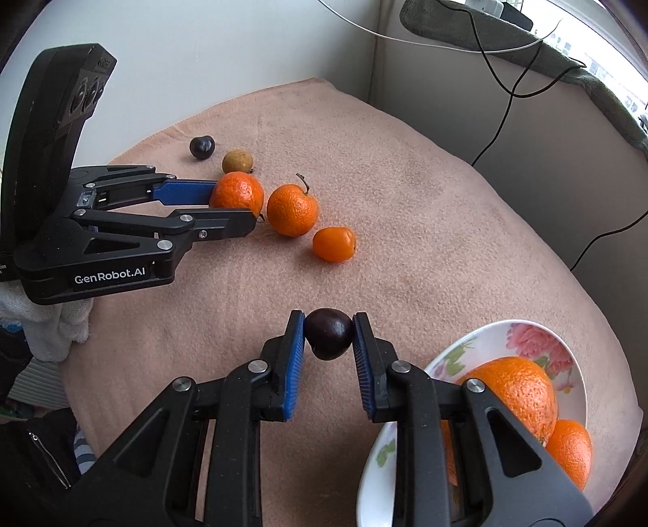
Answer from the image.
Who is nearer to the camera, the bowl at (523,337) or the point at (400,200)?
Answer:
the bowl at (523,337)
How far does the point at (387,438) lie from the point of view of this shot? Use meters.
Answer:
0.088 meters
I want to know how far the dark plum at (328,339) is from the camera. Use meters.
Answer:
0.109 meters
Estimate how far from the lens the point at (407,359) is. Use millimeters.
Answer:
136 millimeters
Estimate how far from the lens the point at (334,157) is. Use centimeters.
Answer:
22.6 centimeters
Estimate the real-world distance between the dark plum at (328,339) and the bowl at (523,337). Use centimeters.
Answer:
12.4 centimeters
